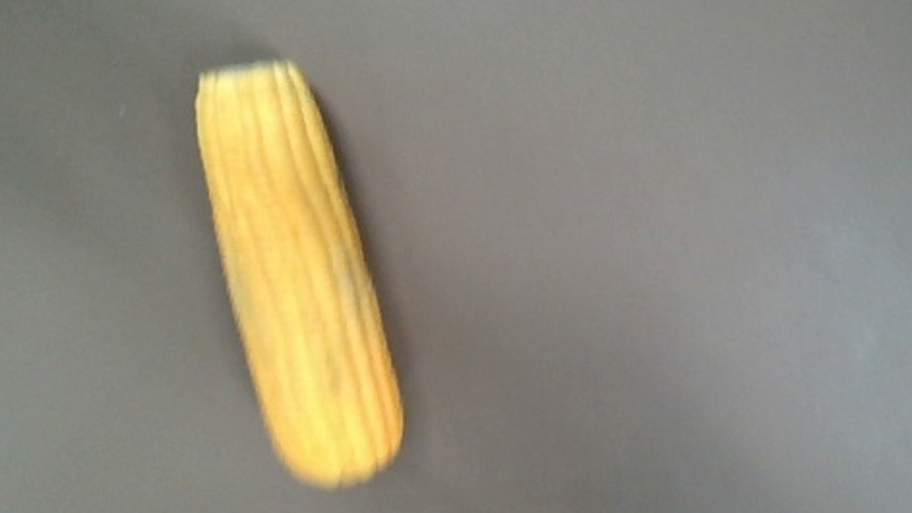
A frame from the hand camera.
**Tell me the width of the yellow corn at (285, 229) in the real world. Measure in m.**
Around 0.048 m

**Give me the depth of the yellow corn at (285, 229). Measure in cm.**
Around 25.1 cm

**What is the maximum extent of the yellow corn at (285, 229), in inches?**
Around 6.0 in

